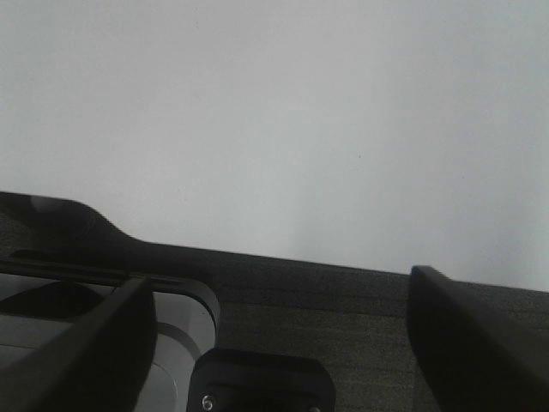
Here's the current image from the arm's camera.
i need the depth for the surface at (11, 80) Around 31.5 cm.
Camera-to-surface at (204, 148) range? Around 31.9 cm.
How much is the distance from the surface at (322, 333) to the surface at (11, 80)? Around 80.5 cm.
What's the 3D distance the surface at (124, 71) to the surface at (38, 168)? Around 9.5 cm.
